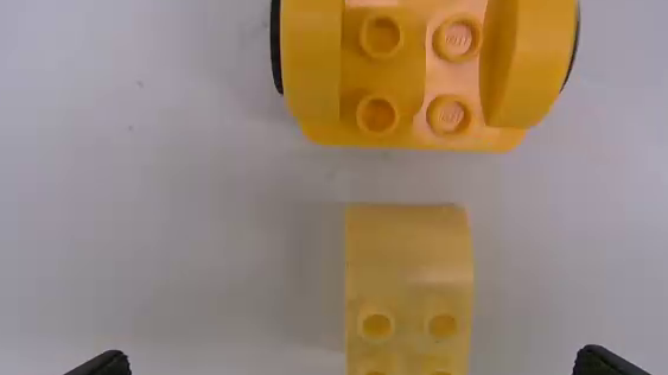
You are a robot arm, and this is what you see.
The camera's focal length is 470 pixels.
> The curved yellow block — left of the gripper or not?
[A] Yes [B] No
B
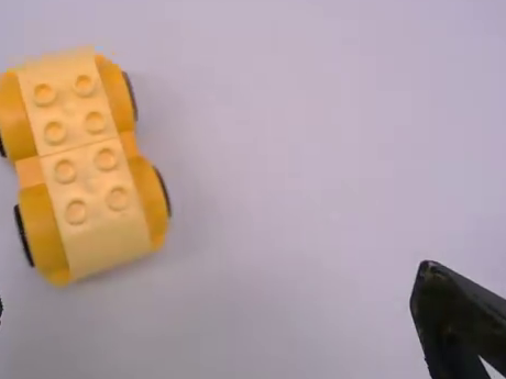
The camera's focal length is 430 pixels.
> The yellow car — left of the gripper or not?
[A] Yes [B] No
A
